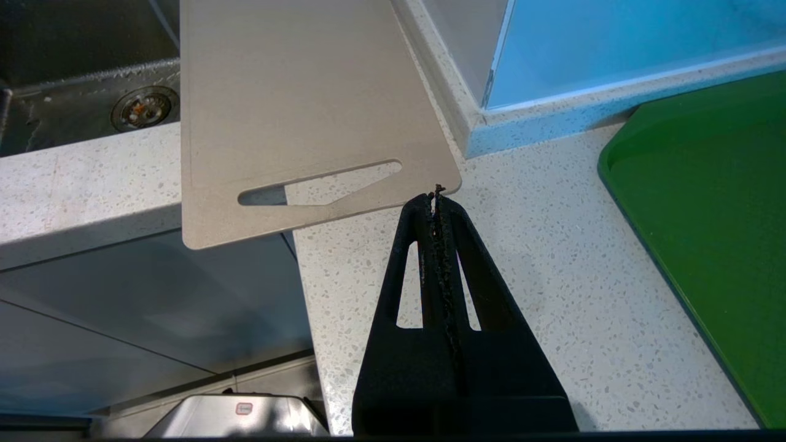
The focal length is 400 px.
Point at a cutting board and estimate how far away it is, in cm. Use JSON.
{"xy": [307, 105], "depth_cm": 40.1}
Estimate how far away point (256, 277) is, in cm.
54.5
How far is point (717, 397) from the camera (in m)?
0.29
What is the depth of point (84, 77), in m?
0.71
